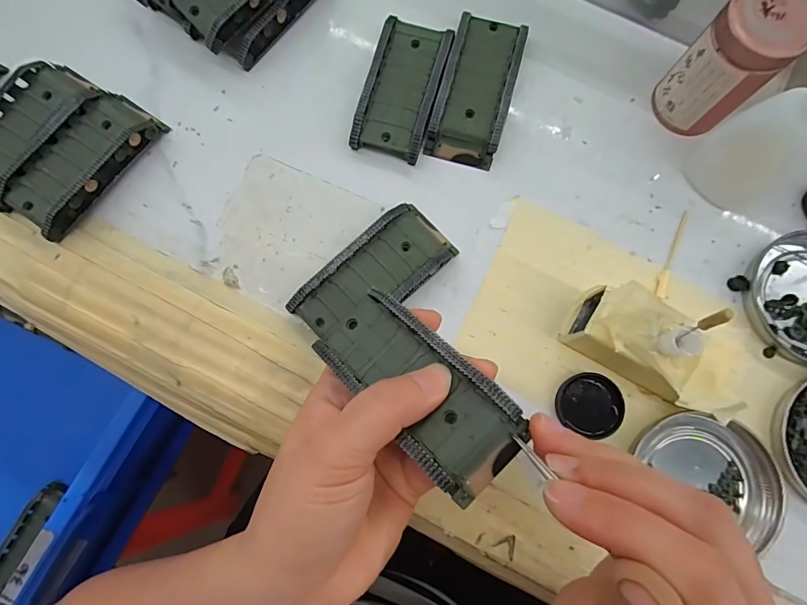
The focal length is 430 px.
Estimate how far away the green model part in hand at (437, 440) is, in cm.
18.5
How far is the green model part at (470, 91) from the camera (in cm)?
27.0
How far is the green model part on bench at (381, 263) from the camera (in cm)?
25.0
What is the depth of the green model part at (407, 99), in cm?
27.1
